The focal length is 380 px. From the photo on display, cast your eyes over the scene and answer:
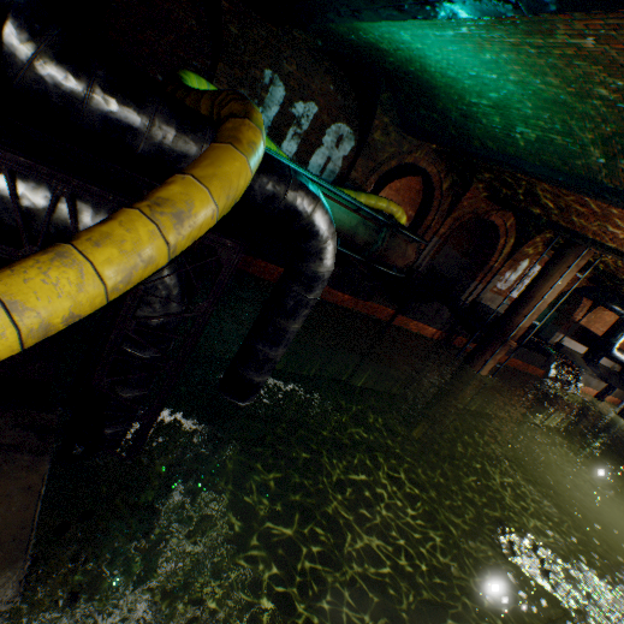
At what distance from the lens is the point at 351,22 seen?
598 centimetres

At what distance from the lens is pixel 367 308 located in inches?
550

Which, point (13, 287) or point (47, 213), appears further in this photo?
point (47, 213)

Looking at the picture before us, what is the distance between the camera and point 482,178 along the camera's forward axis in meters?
13.3

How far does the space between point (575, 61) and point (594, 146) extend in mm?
2089

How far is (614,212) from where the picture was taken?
9194 mm

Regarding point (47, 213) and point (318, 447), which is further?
point (318, 447)

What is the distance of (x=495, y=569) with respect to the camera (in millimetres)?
12418

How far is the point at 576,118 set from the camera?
19.5ft

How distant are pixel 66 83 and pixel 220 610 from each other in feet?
27.9

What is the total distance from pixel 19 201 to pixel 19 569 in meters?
2.14

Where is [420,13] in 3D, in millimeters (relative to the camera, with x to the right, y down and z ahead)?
(1249, -3485, 4573)

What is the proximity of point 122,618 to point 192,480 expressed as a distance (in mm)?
2359

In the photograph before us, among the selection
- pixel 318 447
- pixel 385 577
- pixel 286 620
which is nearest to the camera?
pixel 286 620

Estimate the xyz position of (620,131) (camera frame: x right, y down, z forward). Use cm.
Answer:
(426, -250, 554)

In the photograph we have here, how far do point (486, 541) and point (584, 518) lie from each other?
1011 cm

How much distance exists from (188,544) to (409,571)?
623 cm

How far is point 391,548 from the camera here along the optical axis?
1092 centimetres

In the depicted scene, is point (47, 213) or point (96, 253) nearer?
point (96, 253)

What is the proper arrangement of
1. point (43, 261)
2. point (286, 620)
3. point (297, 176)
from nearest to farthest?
point (43, 261), point (297, 176), point (286, 620)

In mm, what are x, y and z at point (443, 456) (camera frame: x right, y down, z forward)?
(5621, 6249, 16916)

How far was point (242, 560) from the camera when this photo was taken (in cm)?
822

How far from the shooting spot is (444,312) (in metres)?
15.4
